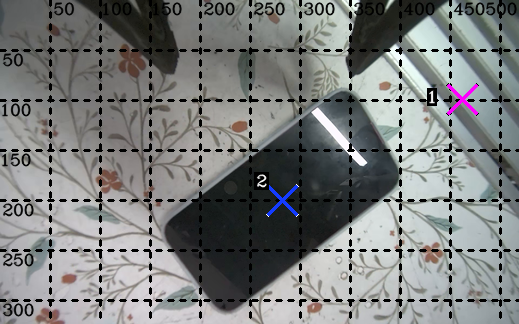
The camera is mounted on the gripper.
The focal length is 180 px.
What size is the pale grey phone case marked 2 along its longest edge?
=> 0.152 m
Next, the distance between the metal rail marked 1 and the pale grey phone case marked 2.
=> 0.146 m
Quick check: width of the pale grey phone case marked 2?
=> 0.076 m
